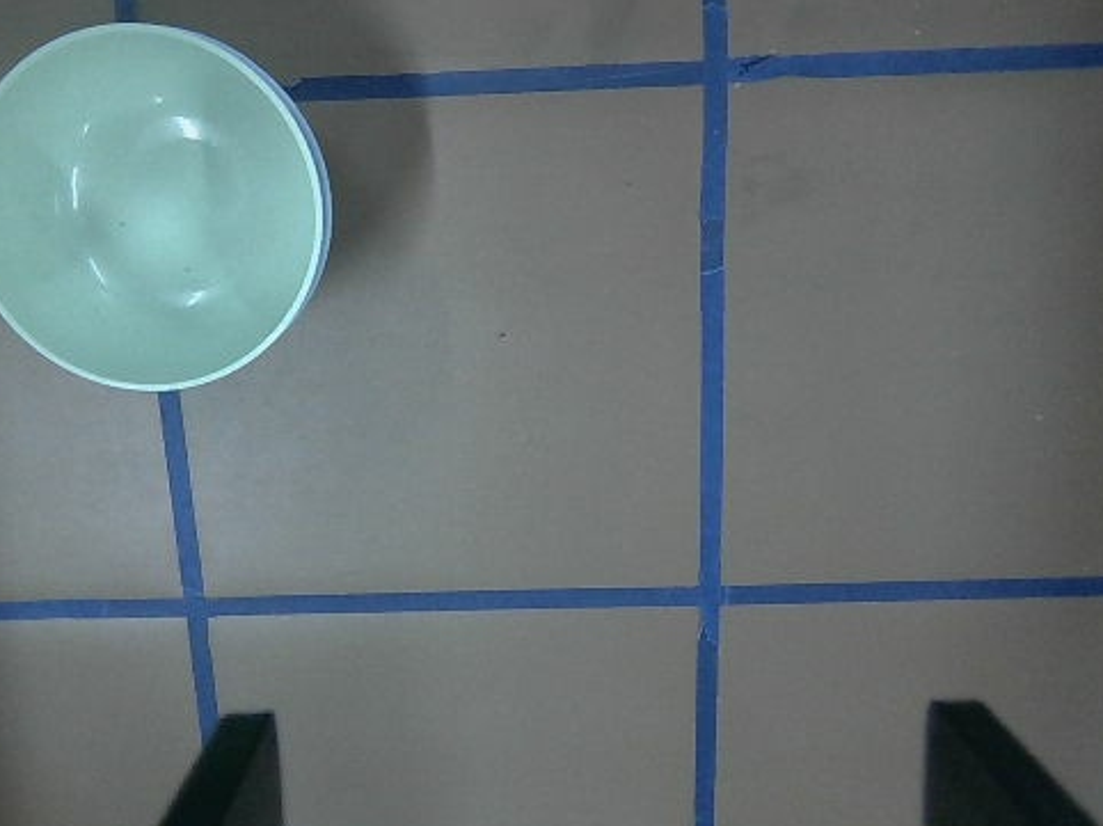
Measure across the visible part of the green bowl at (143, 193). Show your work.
Actual size ≈ 13.6 cm
Edge pixels: (10, 71), (277, 338)
Size in the image = √((277 − 10)² + (338 − 71)²) = 378 px
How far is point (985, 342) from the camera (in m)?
0.47
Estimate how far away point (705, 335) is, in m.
0.47
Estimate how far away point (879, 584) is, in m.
0.50
